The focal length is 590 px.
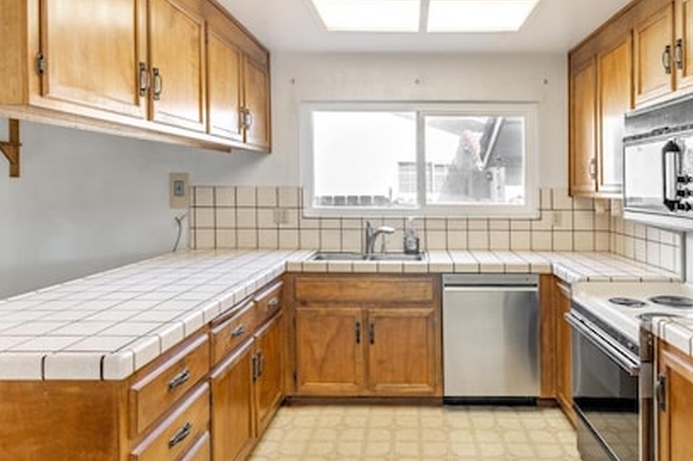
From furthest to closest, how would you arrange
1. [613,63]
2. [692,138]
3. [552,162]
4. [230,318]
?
[552,162], [613,63], [230,318], [692,138]

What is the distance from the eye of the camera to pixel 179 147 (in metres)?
4.07

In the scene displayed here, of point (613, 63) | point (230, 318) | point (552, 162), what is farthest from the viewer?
point (552, 162)

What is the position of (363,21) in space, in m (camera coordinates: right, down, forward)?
(0.10, -1.11, 3.19)

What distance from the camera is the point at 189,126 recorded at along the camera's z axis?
275cm

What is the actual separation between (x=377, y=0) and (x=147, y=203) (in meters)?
2.12

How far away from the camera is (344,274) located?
342 centimetres

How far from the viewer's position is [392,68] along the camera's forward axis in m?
3.94

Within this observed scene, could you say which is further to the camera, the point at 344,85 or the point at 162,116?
the point at 344,85

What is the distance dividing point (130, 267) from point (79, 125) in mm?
1105

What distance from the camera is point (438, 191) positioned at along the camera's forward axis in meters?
3.98

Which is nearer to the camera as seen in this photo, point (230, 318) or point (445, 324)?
point (230, 318)

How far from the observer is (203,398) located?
6.90 feet

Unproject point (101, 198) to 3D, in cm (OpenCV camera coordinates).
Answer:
(-161, -21, 409)

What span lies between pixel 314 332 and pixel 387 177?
3.99 feet

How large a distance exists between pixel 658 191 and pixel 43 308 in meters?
2.29

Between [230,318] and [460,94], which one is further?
[460,94]

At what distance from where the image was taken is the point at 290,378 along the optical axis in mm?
3457

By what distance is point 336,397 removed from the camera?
3.45m

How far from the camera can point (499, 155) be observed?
3962 millimetres

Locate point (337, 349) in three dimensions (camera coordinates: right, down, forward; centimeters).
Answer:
(-4, 70, 343)

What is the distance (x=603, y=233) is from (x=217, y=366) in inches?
108

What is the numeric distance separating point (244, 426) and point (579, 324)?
61.6 inches
